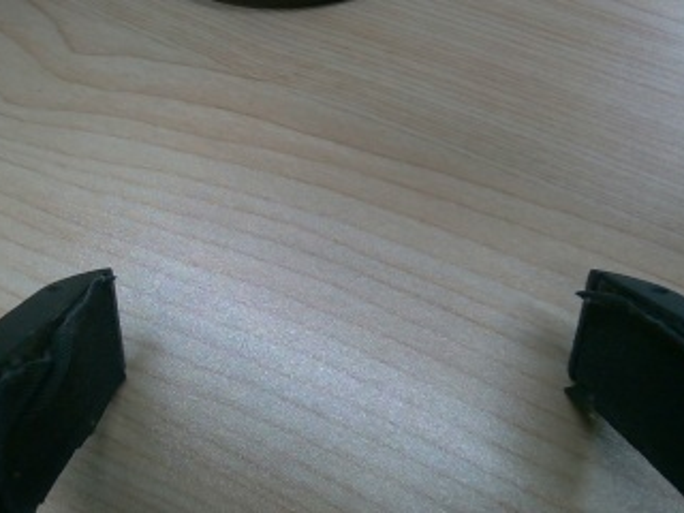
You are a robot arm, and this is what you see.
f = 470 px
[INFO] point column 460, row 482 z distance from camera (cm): 8.9
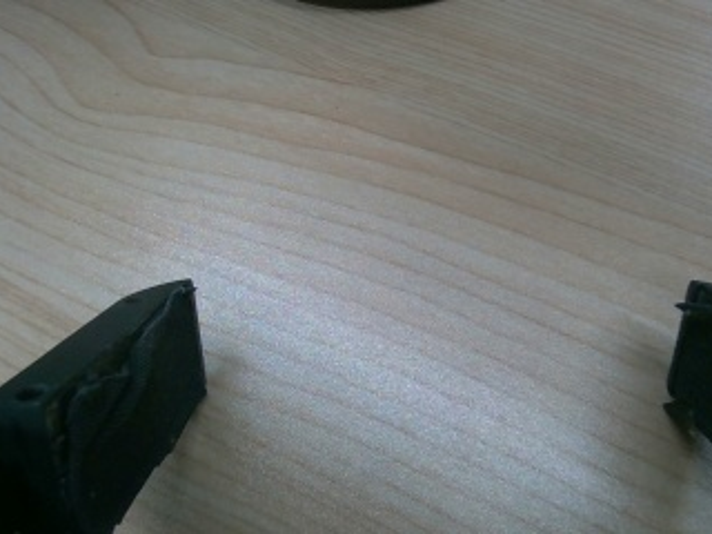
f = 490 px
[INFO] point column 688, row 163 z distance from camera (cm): 11.4
